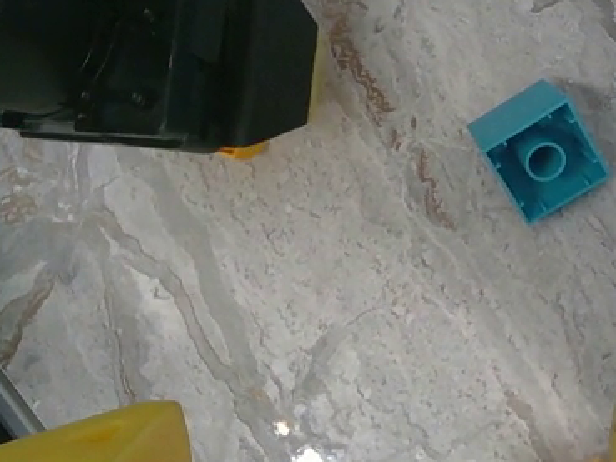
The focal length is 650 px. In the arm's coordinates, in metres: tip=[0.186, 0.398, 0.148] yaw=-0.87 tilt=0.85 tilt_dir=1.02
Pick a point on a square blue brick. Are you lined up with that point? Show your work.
Square blue brick: at (538, 147)
Going straight down, the gripper lands at: (537, 419)
Error right in the picture ≈ 0.012 m
Error up in the picture ≈ 0.081 m
Picture right, in the arm's axes = (cos(yaw), sin(yaw)) = (cos(-0.87), sin(-0.87)) = (0.645, -0.764)
Picture up, in the arm's axes = (-sin(yaw), cos(yaw)) = (0.764, 0.645)
Move = error right × picture right + error up × picture up = 0.012 × (0.645, -0.764) + 0.081 × (0.764, 0.645) = (0.070, 0.043) m
Target = tip + move = (0.186, 0.398) + (0.070, 0.043) = (0.256, 0.441) m
Distance to move = √(0.070² + 0.043²) = 0.082 m
Lined up (within 0.02 m)? 0.082 ≥ 0.02, so no
